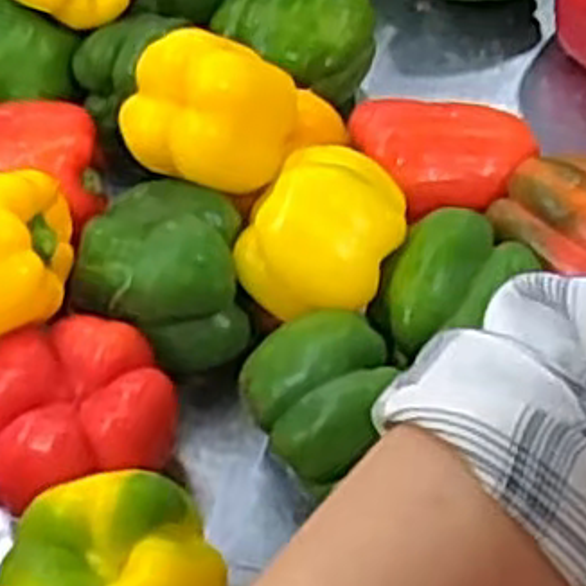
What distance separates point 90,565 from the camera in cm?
53.3

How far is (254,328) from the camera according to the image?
66.1 cm

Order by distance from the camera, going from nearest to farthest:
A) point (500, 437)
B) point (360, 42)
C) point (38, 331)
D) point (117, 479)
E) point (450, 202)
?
point (500, 437), point (117, 479), point (38, 331), point (450, 202), point (360, 42)

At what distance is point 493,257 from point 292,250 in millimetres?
103

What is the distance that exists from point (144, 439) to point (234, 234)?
121mm

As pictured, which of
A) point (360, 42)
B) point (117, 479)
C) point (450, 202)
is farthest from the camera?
point (360, 42)

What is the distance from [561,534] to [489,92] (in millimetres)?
517

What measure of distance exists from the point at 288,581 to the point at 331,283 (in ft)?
1.001

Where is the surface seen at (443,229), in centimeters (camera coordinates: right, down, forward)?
(7.7, -3.3, 61.6)

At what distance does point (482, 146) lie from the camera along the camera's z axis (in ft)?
2.215

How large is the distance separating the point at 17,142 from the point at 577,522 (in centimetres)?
41.4

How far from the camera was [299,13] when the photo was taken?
72.5cm

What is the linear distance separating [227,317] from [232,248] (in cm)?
3.6

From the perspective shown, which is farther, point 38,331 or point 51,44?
point 51,44

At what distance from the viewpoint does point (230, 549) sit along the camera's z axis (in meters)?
0.611

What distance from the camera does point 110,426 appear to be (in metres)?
0.575

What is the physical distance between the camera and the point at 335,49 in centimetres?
72.9

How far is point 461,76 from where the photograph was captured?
0.803m

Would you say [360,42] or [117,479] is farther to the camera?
[360,42]

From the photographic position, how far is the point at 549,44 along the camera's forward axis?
808 mm

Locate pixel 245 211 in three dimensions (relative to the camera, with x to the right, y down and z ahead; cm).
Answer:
(-2.6, -4.6, 66.5)

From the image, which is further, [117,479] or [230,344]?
[230,344]

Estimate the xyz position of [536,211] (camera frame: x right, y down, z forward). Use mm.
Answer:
(130, -44, 637)
